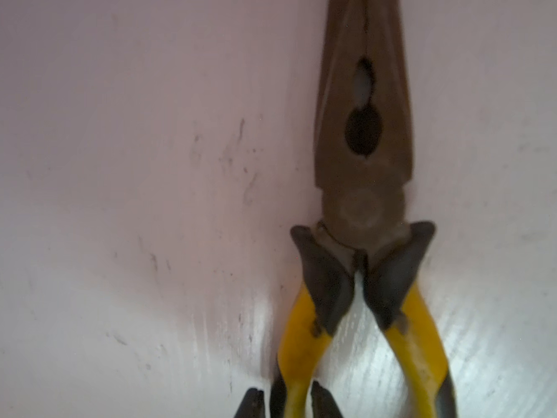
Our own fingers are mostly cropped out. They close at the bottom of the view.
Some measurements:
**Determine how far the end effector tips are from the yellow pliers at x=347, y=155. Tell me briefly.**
Roughly 7.8 cm.

